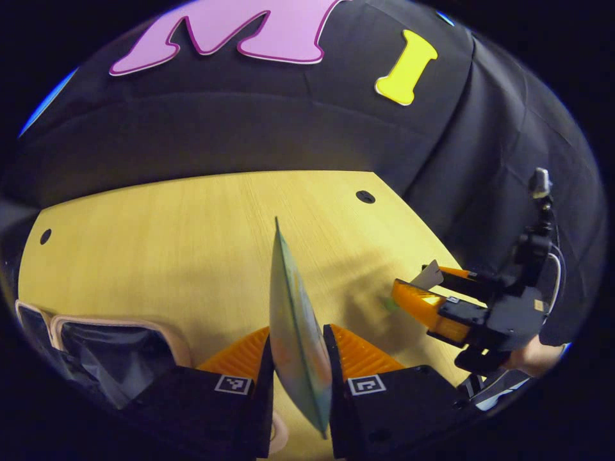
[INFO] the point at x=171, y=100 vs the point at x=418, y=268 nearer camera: The point at x=171, y=100
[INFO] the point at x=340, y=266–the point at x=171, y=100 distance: 43.6 cm
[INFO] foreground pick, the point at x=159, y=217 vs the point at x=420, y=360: The point at x=420, y=360
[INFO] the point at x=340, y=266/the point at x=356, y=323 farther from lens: The point at x=340, y=266
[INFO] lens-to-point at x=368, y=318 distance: 27.6 cm
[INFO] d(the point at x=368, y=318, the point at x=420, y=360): 13.3 cm
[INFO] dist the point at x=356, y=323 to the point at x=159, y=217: 39.1 cm
